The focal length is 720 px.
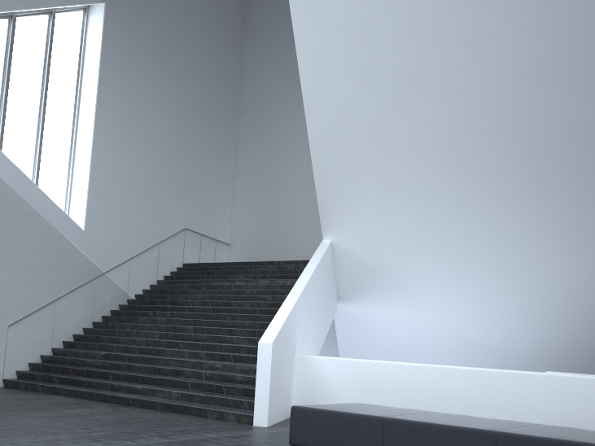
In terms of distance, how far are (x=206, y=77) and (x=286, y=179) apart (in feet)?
14.0

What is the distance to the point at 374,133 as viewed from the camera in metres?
13.6

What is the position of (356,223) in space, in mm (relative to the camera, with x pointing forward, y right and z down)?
(15768, 1279, 14)

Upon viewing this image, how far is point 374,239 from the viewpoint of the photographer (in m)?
15.8

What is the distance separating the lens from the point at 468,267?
14.6 meters

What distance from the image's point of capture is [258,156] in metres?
25.4

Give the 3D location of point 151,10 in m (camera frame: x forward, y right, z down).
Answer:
(20.52, -4.13, -6.02)

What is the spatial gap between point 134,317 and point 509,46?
10.7m

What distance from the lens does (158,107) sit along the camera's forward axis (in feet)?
68.3

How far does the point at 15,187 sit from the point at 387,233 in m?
7.95

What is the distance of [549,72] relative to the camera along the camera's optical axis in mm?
10710

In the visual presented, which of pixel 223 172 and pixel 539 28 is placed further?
pixel 223 172

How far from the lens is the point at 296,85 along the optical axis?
25.0 metres

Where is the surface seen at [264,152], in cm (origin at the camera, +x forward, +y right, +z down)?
(2528, -117, -245)

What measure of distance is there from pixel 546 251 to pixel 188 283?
10.2m

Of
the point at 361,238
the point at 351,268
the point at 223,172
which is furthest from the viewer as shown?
the point at 223,172

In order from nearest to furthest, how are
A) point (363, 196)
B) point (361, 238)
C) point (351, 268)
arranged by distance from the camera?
point (363, 196)
point (361, 238)
point (351, 268)

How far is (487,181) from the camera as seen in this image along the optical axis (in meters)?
12.8

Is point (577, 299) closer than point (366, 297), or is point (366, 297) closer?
point (577, 299)

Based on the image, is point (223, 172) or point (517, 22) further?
point (223, 172)

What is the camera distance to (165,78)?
69.7 feet

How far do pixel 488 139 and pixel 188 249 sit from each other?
1245cm

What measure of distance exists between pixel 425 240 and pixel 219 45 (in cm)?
1292
